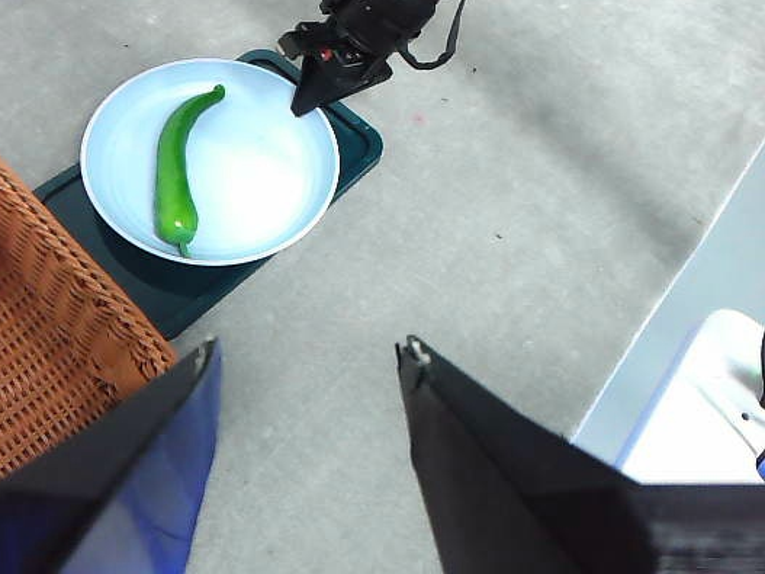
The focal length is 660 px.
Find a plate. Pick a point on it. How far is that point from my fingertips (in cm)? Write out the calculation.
Where the fingertips would meet: pixel (312, 359), depth: about 13.3 cm
Plate: pixel (264, 166), depth: about 55.2 cm
Forward = object depth - fingertip depth = 55.2 - 13.3 = 41.9 cm
Right of the fingertips: about -4.0 cm
Down from the fingertips: about -7.7 cm
Total distance = sqrt(forward^2 + right^2 + down^2) = sqrt(41.9^2 + (-4.0)^2 + (-7.7)^2) = 42.8 cm
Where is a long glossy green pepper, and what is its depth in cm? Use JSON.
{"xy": [174, 207], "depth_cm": 49.5}
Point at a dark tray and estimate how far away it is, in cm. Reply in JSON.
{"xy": [174, 294], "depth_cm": 48.3}
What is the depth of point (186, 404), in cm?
10.3
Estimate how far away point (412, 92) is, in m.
0.622
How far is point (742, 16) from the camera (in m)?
0.730
